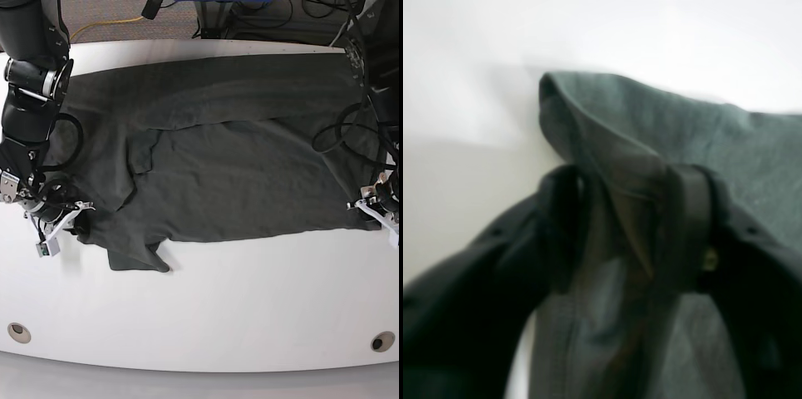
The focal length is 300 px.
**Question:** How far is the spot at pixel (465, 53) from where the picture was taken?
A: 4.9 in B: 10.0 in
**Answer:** A: 4.9 in

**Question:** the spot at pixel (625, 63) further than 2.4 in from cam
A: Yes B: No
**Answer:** A: Yes

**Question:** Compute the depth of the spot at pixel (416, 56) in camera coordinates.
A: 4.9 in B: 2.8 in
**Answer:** A: 4.9 in

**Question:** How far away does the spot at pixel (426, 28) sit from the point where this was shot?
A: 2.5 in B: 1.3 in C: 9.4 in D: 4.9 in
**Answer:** D: 4.9 in

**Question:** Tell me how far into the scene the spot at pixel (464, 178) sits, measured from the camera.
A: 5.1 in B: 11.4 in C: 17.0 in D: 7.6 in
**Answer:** A: 5.1 in

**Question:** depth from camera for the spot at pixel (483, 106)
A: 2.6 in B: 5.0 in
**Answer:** B: 5.0 in

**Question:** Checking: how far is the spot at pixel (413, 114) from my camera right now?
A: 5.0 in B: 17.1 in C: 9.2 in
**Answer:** A: 5.0 in

